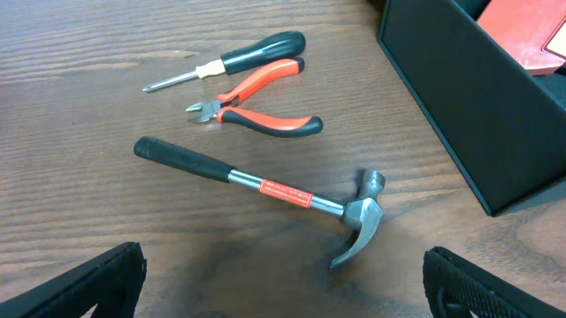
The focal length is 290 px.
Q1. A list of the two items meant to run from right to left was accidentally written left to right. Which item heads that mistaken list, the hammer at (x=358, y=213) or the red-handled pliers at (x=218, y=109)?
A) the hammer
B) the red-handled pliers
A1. B

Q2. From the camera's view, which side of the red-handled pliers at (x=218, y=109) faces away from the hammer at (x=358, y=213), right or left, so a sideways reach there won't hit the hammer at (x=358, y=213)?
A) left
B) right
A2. A

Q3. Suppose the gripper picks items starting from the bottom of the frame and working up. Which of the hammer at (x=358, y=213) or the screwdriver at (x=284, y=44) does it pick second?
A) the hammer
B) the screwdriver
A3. B

